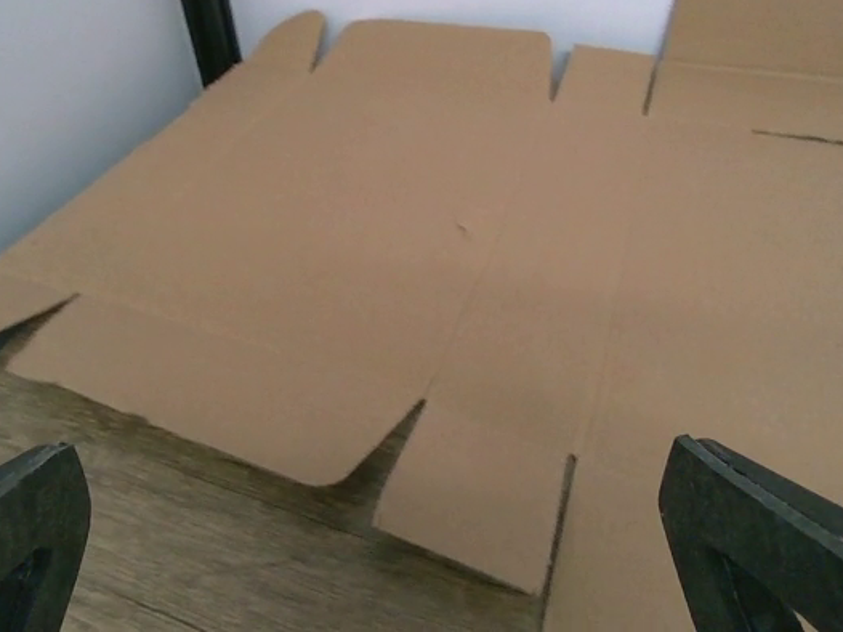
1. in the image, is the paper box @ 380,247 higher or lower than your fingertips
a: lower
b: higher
b
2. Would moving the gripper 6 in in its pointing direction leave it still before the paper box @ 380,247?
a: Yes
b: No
a
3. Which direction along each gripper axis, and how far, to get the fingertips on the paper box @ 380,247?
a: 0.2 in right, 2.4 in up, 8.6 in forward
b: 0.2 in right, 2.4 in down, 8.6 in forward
b
